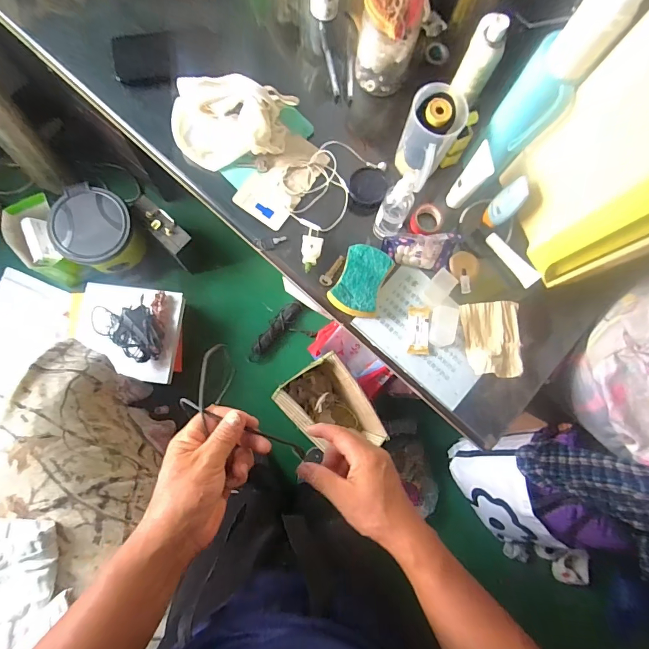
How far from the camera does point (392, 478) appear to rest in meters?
0.395

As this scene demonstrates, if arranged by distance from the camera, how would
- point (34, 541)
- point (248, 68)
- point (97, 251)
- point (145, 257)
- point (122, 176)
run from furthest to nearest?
1. point (122, 176)
2. point (145, 257)
3. point (97, 251)
4. point (248, 68)
5. point (34, 541)

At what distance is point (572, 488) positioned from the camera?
2.190 feet

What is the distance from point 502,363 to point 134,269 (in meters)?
1.208

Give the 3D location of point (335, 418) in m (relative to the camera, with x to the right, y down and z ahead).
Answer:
(0.040, 0.337, 1.338)

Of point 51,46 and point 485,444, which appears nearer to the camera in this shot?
point 485,444

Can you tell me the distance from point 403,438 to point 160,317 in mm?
887

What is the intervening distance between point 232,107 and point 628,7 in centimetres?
48.8

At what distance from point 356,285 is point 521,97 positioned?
31.7cm

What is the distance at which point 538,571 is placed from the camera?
4.843 ft

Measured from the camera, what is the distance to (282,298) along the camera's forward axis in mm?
1434

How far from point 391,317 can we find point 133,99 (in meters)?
0.575

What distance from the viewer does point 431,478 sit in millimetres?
1290

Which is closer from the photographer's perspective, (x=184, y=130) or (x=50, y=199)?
(x=184, y=130)

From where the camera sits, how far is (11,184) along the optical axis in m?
1.409

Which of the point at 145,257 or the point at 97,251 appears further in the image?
the point at 145,257

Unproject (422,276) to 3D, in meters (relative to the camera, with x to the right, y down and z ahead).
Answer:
(0.159, -0.074, 0.626)

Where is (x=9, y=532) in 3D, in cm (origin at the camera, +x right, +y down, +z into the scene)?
(-50.3, 33.6, 60.5)

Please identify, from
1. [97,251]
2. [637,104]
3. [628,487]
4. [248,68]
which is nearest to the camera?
[637,104]

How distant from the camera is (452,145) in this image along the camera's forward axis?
603mm

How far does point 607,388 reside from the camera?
494mm

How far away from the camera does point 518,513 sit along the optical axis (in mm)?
1068

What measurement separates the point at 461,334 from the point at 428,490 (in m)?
0.888
